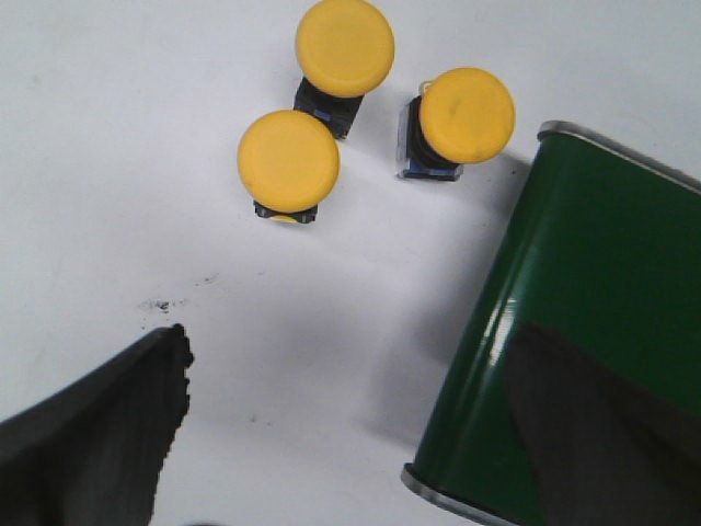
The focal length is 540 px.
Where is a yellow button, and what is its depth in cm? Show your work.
Pixel: (344, 35)
Endpoints: (297, 48), (393, 48)
Size in the image = 393 − 297 = 96 px
Actual size ≈ 3.7 cm
Depth = focal length × actual size ÷ size in the image = 540 × 3.7 ÷ 96 = 20.8 cm
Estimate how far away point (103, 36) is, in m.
0.269
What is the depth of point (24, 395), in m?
0.258
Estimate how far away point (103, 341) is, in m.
0.263
